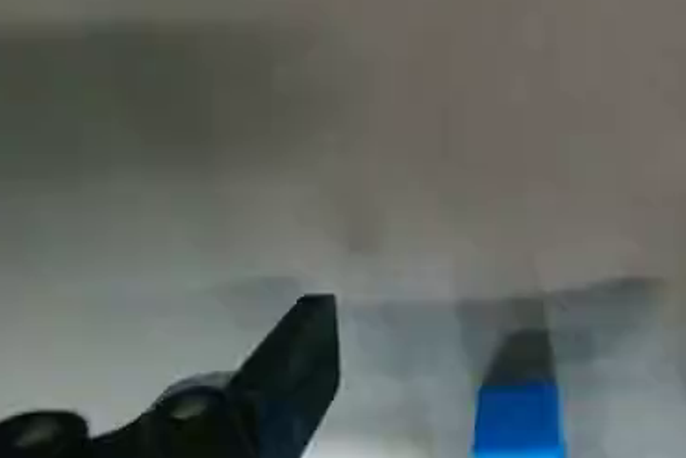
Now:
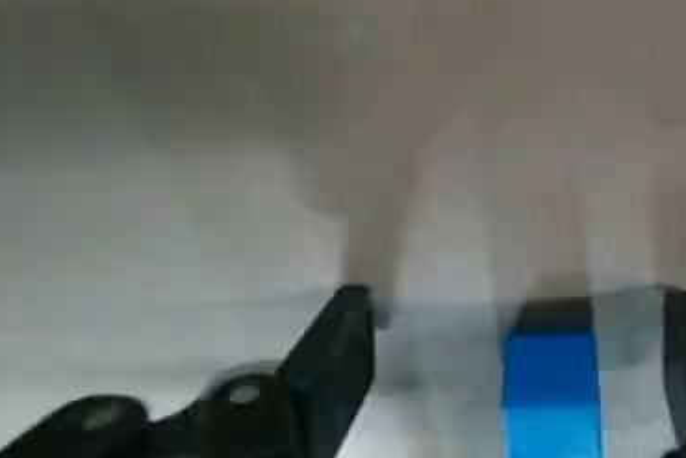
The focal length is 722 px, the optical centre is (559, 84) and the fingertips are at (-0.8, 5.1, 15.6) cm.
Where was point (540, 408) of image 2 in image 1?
[507, 453]
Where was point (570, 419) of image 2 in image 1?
out of view
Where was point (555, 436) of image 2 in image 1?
out of view
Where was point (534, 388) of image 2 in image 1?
[502, 434]
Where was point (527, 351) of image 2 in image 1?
[495, 401]
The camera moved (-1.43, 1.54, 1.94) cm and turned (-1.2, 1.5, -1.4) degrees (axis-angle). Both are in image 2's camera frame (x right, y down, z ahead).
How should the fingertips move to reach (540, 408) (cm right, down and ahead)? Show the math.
Same point in image 1: (507, 453)
Lens distortion: small
Without the rotation = (507, 453) rotated by (1.2, -1.5, 1.4) degrees = (480, 433)
Shift in x = 480 − 540 = -60 px
Pixels from centre = 480 − 559 = -79 px
Depth = (focal length × move right − pixels from centre × move ahead) / shift = (722 × (-1.43) − (-79) × 1.94) / (-60) = (-1032.46 − (-153.26)) / (-60) = -879.2 / (-60) = 14.7 cm
Right of the camera = (x − centre x) × depth / focal length = (540 − 559) × 14.7 / 722 = -0.4 cm
Down from the camera = (y − centre y) × depth / focal length = (408 − 84) × 14.7 / 722 = 6.6 cm
Offset = (right, down, depth) − fingertips = (-0.4, 6.6, 14.7) − (-0.8, 5.1, 15.6) = (0.4, 1.5, -0.9) cm
Between the fingers? maybe
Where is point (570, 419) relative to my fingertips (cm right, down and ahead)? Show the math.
Same point in image 1: out of view, so can't triangulate
Depth ≈ 13.7 cm
Right of the camera = (x − centre x) × depth / focal length = (570 − 559) × 13.7 / 722 = 0.2 cm
Down from the camera = (y − centre y) × depth / focal length = (419 − 84) × 13.7 / 722 = 6.4 cm
Offset = (right, down, depth) − fingertips = (0.2, 6.4, 13.7) − (-0.8, 5.1, 15.6) = (1.0, 1.3, -1.9) cm
Between the fingers? maybe
